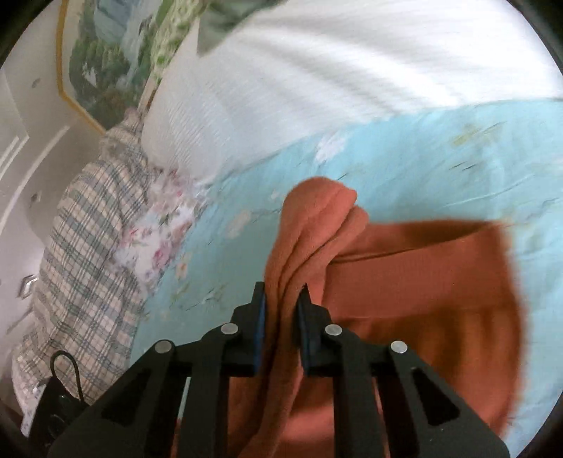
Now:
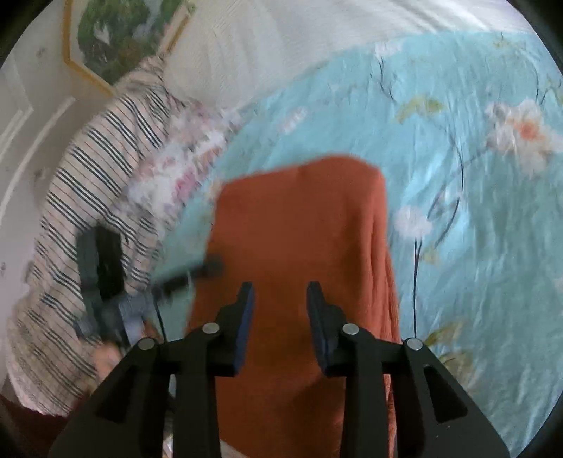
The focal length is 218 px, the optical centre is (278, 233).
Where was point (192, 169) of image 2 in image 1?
[167, 242]
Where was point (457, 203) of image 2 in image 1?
hidden
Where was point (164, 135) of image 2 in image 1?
[143, 202]
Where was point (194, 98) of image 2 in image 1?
[167, 166]
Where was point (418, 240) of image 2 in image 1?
hidden
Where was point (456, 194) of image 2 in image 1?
hidden
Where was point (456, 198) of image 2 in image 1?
hidden
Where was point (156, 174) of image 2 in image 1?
[136, 243]
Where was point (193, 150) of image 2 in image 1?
[166, 224]
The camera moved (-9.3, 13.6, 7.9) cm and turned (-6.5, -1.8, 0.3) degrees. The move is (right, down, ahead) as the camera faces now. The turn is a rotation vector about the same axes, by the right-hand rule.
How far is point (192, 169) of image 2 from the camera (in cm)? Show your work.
Same point in image 1: (167, 242)
Lens distortion: too large to triangulate
Depth ≈ 56.3 cm
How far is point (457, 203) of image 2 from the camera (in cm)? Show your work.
Same point in image 1: hidden, so can't triangulate
Depth ≈ 13.4 cm
